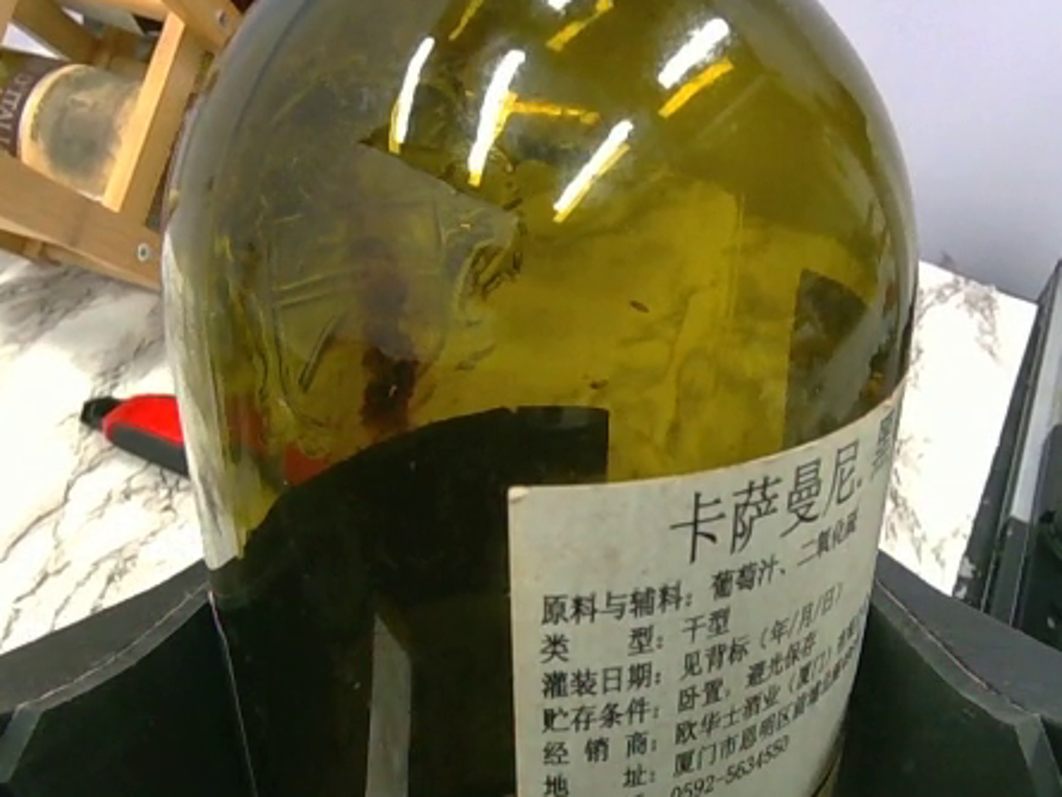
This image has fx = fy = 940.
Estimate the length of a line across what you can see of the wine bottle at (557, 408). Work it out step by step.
Real span ≈ 6.4 cm
Edges: (182, 408), (898, 408)
Apparent span = 898 - 182 = 716 px
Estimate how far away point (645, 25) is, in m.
0.070
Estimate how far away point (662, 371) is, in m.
0.068
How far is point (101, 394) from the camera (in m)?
0.439
